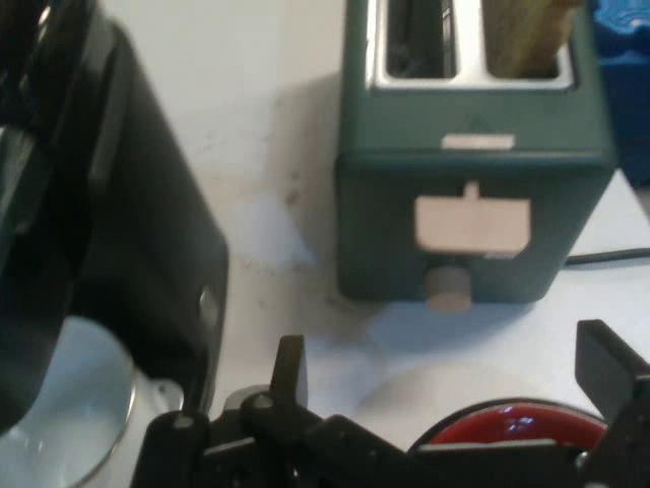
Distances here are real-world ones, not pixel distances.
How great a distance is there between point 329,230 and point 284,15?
0.23m

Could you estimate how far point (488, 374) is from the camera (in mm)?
386

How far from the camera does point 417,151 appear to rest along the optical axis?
279 millimetres

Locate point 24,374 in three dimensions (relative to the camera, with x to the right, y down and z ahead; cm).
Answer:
(-10.5, 4.6, 21.6)

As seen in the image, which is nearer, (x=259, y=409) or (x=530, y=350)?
(x=259, y=409)

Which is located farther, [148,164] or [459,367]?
[459,367]

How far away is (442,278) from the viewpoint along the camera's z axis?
35.6 centimetres

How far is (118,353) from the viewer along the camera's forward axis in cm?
29.8

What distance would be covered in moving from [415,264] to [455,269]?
0.076 feet

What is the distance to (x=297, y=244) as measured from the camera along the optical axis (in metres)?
0.44

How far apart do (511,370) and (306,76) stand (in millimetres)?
290

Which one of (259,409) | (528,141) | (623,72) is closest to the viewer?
(259,409)

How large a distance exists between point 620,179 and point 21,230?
0.41 metres

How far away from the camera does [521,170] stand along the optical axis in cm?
27.8

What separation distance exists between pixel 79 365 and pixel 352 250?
155mm

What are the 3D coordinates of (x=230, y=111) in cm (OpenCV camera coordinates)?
(-7.8, -10.8, 50.4)

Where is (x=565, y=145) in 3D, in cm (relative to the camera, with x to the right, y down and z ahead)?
(10.7, -4.3, 27.6)

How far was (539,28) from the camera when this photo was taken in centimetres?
29.5

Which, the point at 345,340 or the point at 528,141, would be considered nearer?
the point at 528,141

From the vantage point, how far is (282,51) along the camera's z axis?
53.6 cm

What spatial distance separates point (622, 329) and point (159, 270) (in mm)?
291

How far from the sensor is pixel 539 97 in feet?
0.95

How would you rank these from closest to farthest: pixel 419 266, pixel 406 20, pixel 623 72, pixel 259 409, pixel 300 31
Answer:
pixel 259 409 → pixel 419 266 → pixel 406 20 → pixel 300 31 → pixel 623 72
